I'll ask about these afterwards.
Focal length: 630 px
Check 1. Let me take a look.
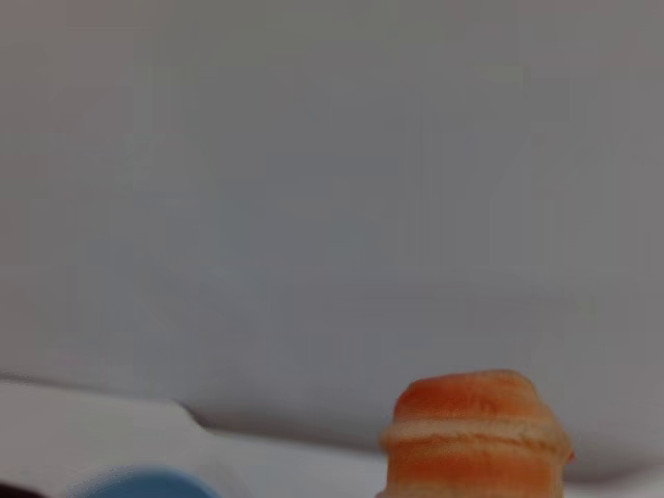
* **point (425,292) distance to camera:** 382mm.
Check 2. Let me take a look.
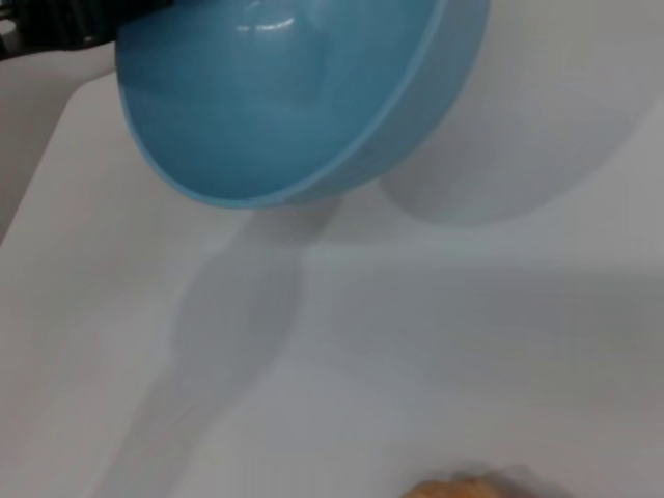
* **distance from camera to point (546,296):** 247mm.
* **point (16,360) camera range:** 504mm.
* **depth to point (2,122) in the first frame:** 397mm.
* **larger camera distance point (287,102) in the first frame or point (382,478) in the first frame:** Point (382,478) in the first frame.
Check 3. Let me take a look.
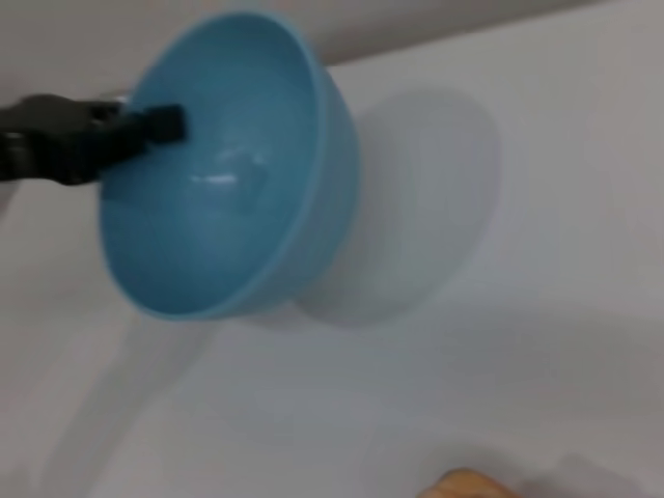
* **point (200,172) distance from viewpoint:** 392mm.
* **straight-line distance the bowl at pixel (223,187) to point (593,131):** 215mm.
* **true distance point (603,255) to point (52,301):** 473mm.
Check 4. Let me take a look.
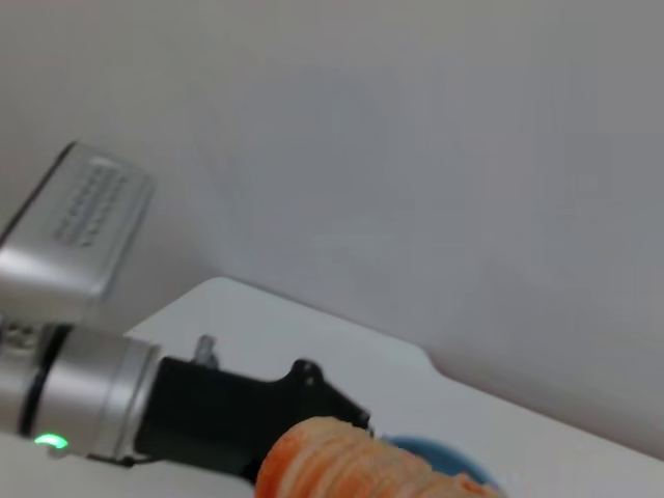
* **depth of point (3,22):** 835mm.
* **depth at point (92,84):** 771mm.
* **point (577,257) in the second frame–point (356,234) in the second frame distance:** 115mm.
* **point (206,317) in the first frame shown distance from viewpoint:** 473mm.
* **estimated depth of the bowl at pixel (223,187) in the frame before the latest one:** 393mm.
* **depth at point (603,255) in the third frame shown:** 298mm.
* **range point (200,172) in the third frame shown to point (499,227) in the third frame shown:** 184mm.
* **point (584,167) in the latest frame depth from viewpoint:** 389mm.
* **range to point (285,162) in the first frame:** 353mm.
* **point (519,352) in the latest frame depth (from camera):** 521mm.
